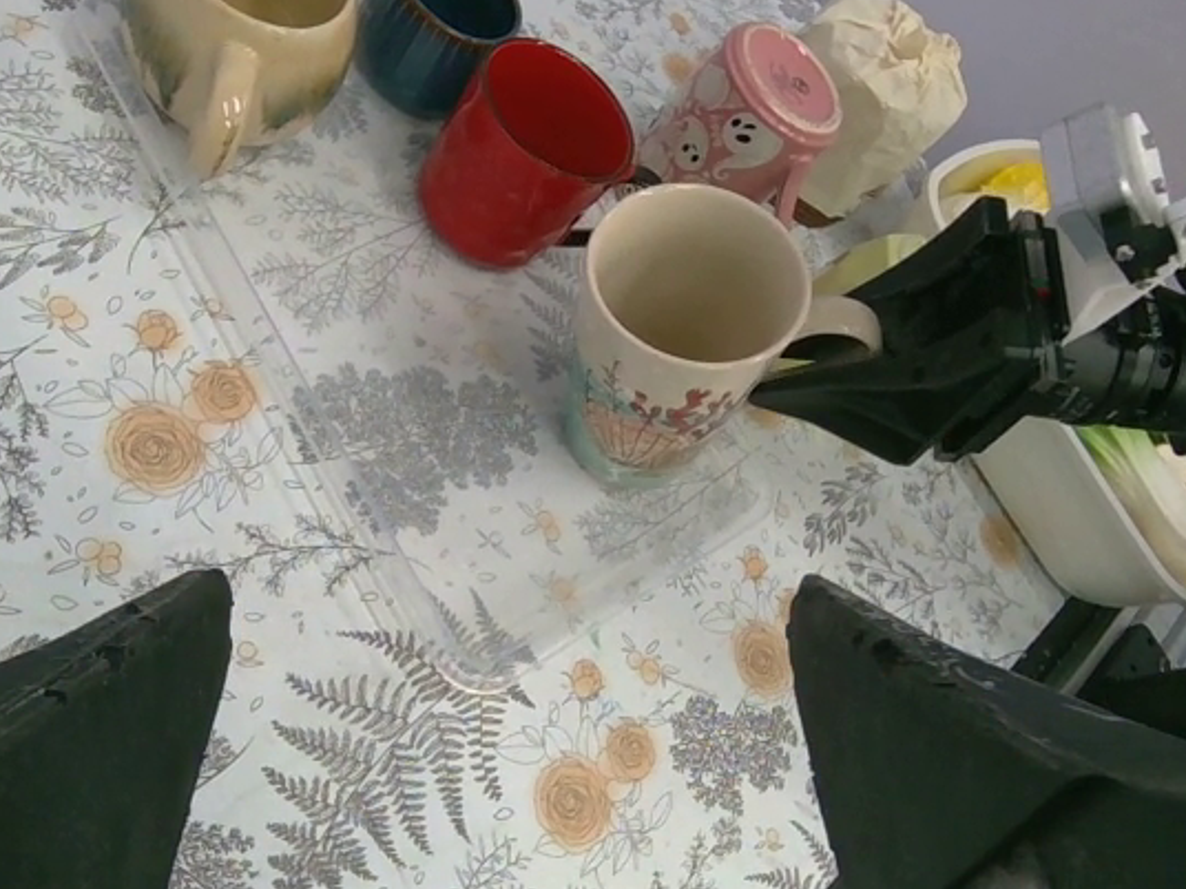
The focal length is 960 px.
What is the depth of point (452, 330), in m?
0.496
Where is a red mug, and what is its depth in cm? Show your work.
Location: (547, 116)
Edge pixels: (440, 236), (598, 78)
Span in the image = √((598 − 440)² + (236 − 78)²) = 223 px
True span ≈ 11.7 cm
Depth = focal length × true span / span in the image = 960 × 11.7 / 223 = 50.4 cm
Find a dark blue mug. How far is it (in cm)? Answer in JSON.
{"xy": [443, 12], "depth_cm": 53.2}
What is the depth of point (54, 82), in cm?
43.7
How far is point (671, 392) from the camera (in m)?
0.389
